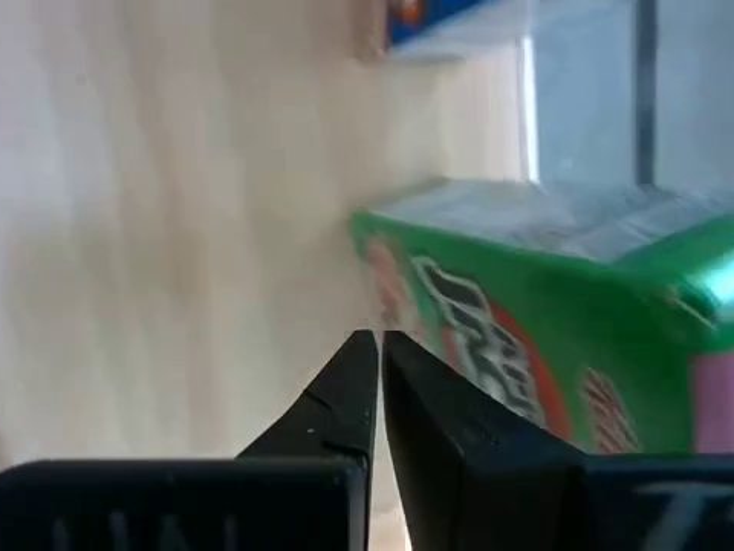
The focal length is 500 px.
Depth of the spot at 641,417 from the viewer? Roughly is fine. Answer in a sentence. The depth is 3 inches.
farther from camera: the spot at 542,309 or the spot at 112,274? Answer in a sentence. It would be the spot at 112,274.
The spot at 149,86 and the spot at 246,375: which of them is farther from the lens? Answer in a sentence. It's the spot at 246,375.
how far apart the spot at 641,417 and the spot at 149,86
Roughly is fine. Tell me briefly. 6 inches or so.
